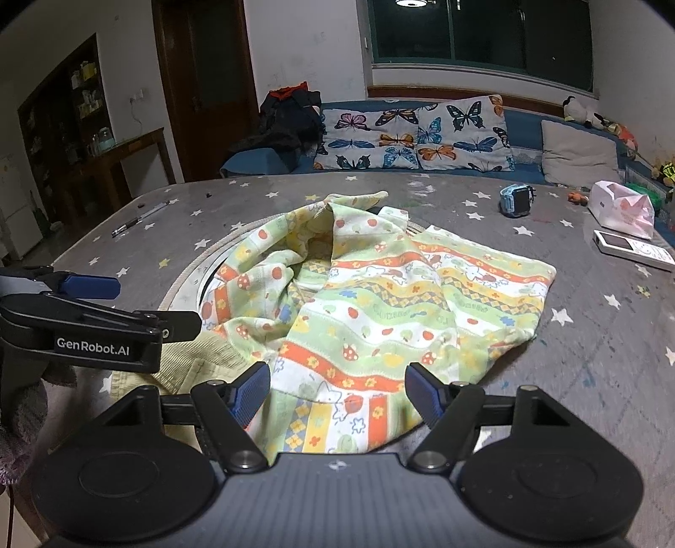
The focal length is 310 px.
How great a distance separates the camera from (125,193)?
261.9cm

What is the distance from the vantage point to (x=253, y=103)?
1940mm

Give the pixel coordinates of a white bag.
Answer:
[622,209]

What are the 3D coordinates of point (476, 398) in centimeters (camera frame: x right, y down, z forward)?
(4.1, 3.1, 8.2)

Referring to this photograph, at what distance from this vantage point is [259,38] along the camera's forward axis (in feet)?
5.29

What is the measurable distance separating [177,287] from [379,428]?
27.7 centimetres

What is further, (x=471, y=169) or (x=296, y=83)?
(x=296, y=83)

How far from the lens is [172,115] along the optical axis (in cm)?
208.1

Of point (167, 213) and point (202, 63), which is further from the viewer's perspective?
point (202, 63)

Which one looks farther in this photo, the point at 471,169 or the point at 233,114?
the point at 233,114

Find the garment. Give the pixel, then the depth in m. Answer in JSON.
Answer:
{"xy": [380, 308], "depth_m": 0.240}

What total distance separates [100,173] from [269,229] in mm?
2356

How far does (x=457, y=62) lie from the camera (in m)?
1.96

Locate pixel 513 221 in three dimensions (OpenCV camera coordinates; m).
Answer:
(0.247, -0.099, 0.382)

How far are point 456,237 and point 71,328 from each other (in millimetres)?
361

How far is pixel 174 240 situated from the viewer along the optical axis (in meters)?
0.43

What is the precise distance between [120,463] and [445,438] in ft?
0.23

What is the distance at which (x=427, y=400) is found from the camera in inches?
4.06

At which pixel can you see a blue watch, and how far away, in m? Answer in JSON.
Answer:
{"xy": [517, 200], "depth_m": 0.376}

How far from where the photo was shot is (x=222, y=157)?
229.2 centimetres
